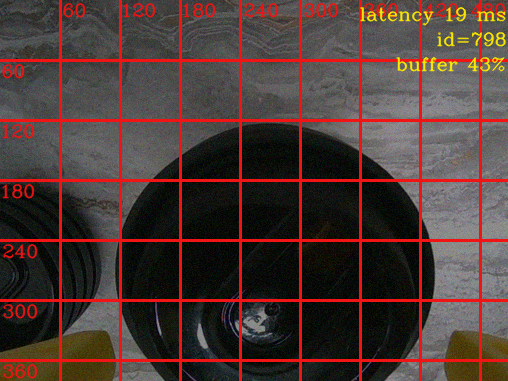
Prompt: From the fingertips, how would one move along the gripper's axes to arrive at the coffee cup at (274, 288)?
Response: left: 0.1 cm / up: 0.7 cm / forward: 1.6 cm

